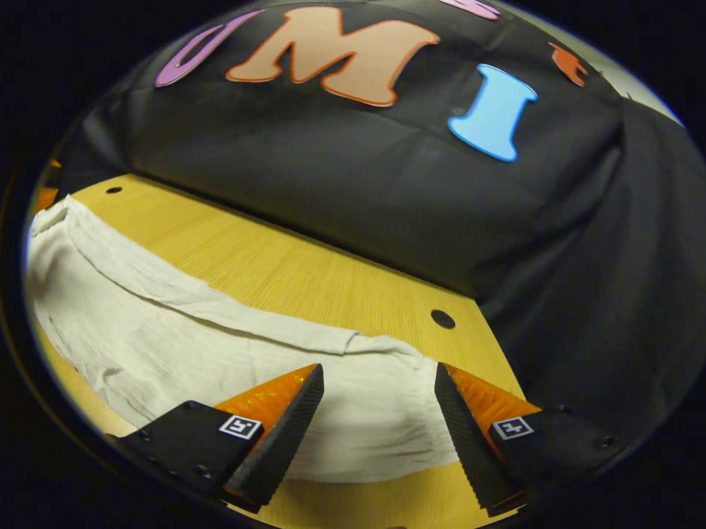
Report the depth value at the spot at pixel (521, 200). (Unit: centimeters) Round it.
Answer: 43 centimeters, roughly.
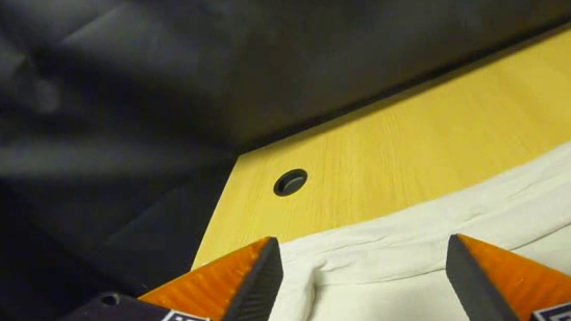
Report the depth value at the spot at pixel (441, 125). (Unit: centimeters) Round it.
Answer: 37 centimeters, roughly.
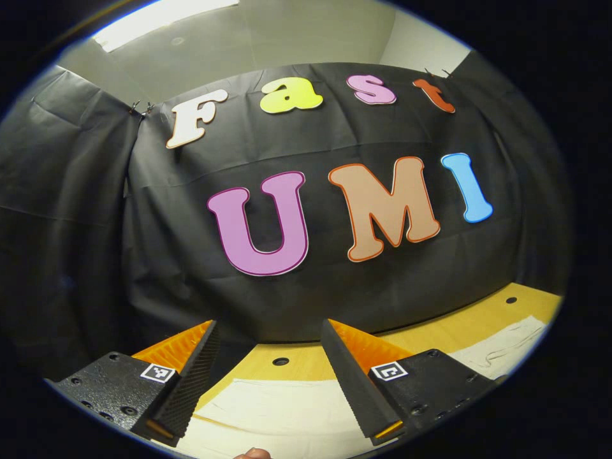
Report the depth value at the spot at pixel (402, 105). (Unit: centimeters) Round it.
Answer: 60 centimeters, roughly.
